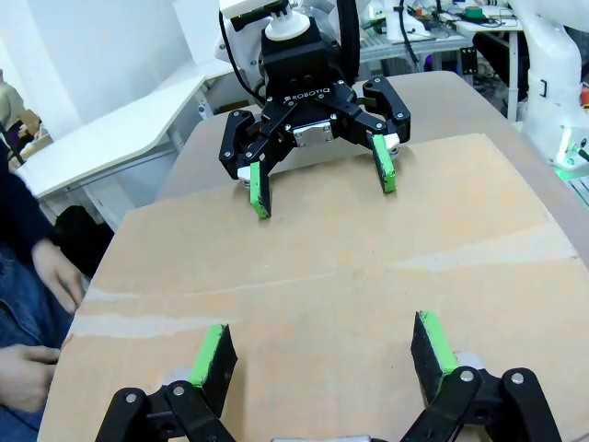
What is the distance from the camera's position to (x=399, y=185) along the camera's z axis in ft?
0.76

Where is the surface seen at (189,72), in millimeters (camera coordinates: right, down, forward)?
(-641, -934, 1819)

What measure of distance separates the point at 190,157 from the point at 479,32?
183.1 centimetres

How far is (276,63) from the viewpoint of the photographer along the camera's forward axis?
0.25 metres

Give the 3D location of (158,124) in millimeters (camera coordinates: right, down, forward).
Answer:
(-369, -275, 831)

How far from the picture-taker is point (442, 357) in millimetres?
100

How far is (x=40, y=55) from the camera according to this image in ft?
3.70

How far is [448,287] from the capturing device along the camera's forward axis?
0.15 m

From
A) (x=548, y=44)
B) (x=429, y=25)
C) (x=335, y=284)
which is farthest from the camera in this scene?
(x=429, y=25)

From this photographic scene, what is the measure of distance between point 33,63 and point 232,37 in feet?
5.41

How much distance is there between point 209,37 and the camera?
1.63 m

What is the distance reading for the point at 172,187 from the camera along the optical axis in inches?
21.14

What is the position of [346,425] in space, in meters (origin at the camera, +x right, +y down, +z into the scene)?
(0.021, 0.080, 0.117)

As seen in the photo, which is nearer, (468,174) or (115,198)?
(468,174)

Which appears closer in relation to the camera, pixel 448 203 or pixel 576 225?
pixel 448 203

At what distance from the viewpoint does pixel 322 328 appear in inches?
6.12

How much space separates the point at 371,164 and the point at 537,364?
192 millimetres

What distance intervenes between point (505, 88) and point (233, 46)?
2687 mm

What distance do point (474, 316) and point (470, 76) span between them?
166.0cm

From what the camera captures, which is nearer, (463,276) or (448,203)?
(463,276)

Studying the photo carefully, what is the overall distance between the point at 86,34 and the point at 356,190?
190.5 cm

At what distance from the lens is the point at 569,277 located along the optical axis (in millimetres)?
129

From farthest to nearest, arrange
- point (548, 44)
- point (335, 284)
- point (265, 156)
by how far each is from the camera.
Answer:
point (548, 44)
point (265, 156)
point (335, 284)
